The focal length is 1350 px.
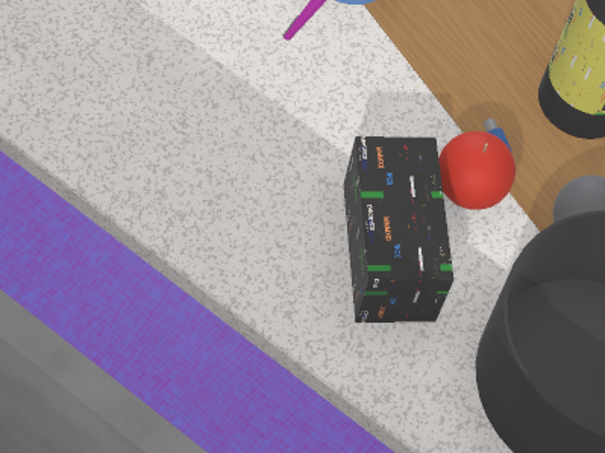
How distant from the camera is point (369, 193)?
3.643 ft

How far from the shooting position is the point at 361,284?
3.628ft

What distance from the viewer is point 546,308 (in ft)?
3.807

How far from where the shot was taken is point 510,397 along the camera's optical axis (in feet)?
3.436

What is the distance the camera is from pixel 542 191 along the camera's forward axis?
1.224m

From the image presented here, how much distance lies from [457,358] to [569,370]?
96 mm

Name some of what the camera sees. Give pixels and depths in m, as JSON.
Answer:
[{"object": "box", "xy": [396, 229], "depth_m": 1.096}]

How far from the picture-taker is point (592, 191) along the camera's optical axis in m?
1.151

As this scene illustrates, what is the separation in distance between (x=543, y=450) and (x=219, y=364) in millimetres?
875

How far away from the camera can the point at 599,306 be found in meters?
1.167

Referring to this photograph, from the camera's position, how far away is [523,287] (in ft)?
3.792

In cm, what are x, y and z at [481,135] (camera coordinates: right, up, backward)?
(15.6, 7.9, -117.4)

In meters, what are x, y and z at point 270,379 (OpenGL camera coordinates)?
(-0.044, -0.211, -1.872)
